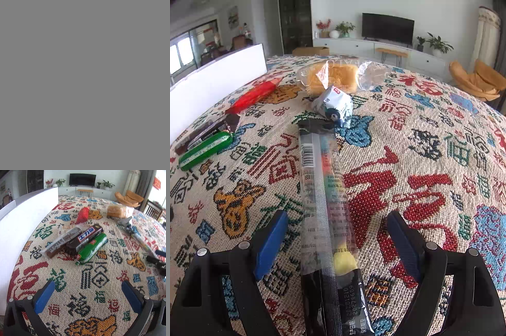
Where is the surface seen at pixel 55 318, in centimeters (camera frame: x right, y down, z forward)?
(-4.6, 10.1, 8.6)

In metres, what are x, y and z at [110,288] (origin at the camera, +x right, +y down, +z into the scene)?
(0.048, 0.062, 0.122)

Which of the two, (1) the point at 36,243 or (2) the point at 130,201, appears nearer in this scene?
(1) the point at 36,243

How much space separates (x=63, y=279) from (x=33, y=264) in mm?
74

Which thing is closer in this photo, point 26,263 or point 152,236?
point 26,263

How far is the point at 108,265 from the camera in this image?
15.1 centimetres

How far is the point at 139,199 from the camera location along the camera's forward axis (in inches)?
55.74

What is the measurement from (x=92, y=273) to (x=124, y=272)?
0.069 metres

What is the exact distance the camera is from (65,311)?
95 mm

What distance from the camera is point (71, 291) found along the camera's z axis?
0.385ft

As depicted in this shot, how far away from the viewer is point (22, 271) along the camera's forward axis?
127mm

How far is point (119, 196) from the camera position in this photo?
1468mm

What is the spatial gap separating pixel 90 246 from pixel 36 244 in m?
0.135

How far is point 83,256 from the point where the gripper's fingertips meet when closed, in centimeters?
3.9

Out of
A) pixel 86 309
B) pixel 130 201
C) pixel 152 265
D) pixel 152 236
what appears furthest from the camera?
pixel 130 201

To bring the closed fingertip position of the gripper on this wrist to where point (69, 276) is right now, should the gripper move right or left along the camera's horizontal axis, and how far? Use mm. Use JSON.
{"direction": "left", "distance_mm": 32}

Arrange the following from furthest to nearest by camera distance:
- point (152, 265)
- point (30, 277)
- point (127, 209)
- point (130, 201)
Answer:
point (130, 201) > point (127, 209) > point (152, 265) > point (30, 277)

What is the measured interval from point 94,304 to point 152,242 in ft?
1.055

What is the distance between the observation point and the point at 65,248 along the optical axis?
6.34 inches

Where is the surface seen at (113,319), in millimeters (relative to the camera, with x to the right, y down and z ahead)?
(48, 107, 87)

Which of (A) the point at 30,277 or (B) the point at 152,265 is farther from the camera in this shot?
(B) the point at 152,265

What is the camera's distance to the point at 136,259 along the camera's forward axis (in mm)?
165

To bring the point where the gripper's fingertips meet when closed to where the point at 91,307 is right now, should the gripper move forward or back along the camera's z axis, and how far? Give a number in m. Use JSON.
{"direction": "back", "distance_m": 0.026}

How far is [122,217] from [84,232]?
0.556ft

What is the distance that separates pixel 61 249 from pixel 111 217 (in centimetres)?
24.3

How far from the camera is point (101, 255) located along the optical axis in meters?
0.165

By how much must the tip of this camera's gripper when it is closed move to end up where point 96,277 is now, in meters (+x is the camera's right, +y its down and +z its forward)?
(0.015, 0.001, 0.007)
